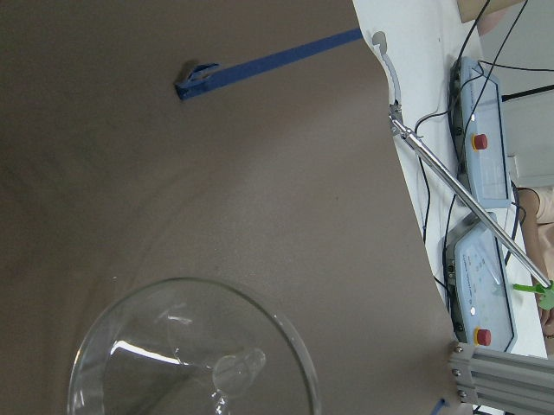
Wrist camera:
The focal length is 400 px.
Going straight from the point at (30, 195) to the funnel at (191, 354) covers 12 centimetres.
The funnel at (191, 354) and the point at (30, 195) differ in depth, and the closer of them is the point at (30, 195).
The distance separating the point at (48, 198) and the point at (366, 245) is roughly 27 centimetres.
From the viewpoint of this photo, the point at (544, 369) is 41 centimetres away.
